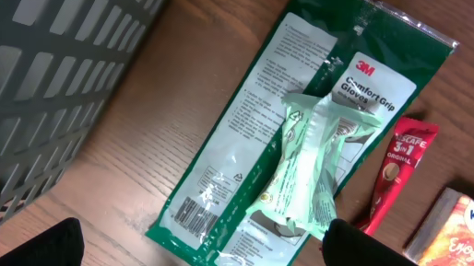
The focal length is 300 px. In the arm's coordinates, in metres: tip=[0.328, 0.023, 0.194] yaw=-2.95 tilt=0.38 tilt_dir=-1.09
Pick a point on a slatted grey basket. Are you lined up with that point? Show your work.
Slatted grey basket: at (25, 31)
Spot straight below the gripper: (221, 147)
Gap right in the picture ≈ -0.070 m
Gap up in the picture ≈ 0.070 m
Picture right, in the arm's axes = (cos(yaw), sin(yaw)) = (cos(-2.95), sin(-2.95)) = (-0.982, -0.190)
Picture up, in the arm's axes = (-sin(yaw), cos(yaw)) = (0.190, -0.982)
Move = gap right · picture right + gap up · picture up = -0.070 · (-0.982, -0.190) + 0.070 · (0.190, -0.982) = (0.082, -0.055) m
Target = tip + move = (0.328, 0.023) + (0.082, -0.055) = (0.410, -0.032) m
Length of the move = √(0.082² + (-0.055)²) = 0.099 m
Lined up (within 0.02 m)? 0.099 ≥ 0.02, so no
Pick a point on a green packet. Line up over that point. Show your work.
Green packet: at (295, 202)
Spot straight below the gripper: (221, 147)
Gap right in the picture ≈ 0.063 m
Gap up in the picture ≈ -0.039 m
Picture right, in the arm's axes = (cos(yaw), sin(yaw)) = (cos(-2.95), sin(-2.95)) = (-0.982, -0.190)
Picture up, in the arm's axes = (-sin(yaw), cos(yaw)) = (0.190, -0.982)
Move = gap right · picture right + gap up · picture up = 0.063 · (-0.982, -0.190) + (-0.039) · (0.190, -0.982) = (-0.069, 0.026) m
Target = tip + move = (0.328, 0.023) + (-0.069, 0.026) = (0.259, 0.049) m
Length of the move = √((-0.069)² + 0.026²) = 0.074 m
Already lined up (within 0.02 m)? 0.074 ≥ 0.02, so no
